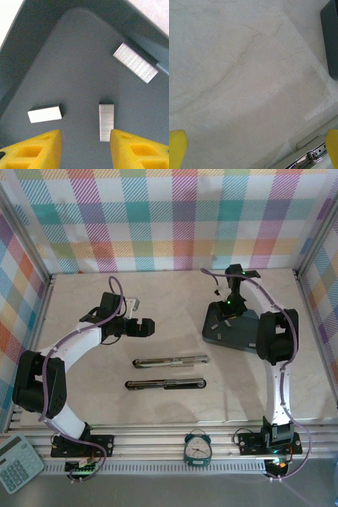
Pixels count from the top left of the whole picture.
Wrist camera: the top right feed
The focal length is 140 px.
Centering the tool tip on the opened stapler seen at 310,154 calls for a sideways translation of 8.3 centimeters to the right.
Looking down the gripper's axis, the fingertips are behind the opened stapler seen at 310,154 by 7.2 centimeters.
